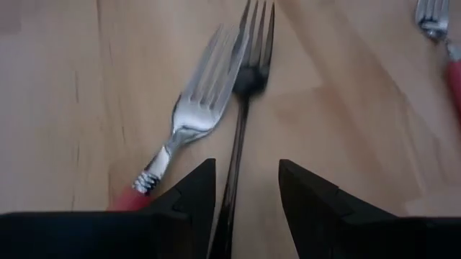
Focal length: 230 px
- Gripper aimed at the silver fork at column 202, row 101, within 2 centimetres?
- No.
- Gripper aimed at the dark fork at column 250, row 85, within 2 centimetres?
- No.
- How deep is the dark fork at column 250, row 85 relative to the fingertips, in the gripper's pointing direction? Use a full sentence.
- The along-axis distance from the fingertips to the dark fork at column 250, row 85 works out to 1.8 inches.
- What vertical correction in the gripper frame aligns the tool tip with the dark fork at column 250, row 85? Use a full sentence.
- The gripper's vertical error to the dark fork at column 250, row 85, expressed in its own frame, is 1.3 inches up.
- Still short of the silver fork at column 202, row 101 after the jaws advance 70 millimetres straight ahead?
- No.
